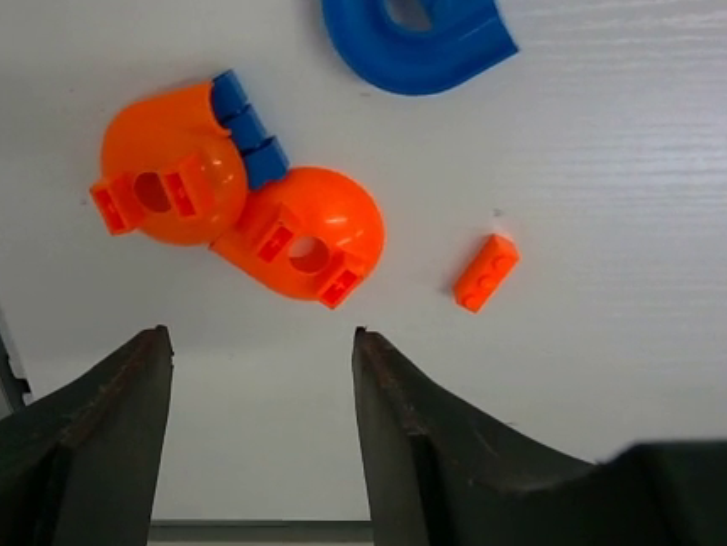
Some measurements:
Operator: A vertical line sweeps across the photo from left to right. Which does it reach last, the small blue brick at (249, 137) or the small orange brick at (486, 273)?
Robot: the small orange brick
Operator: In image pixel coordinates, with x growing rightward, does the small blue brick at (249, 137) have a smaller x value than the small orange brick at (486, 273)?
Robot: yes
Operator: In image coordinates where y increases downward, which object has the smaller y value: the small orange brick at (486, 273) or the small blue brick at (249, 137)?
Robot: the small blue brick
